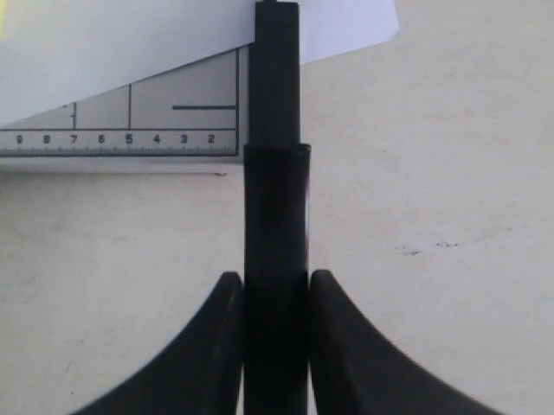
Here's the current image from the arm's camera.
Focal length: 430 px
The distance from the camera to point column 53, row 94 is 6.3 inches.
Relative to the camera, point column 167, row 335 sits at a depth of 7.6 inches.
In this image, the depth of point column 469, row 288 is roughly 7.5 inches.
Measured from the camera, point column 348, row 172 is 7.7 inches away.
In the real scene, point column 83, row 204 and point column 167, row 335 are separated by 2.8 inches, point to point.
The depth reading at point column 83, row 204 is 7.7 inches.
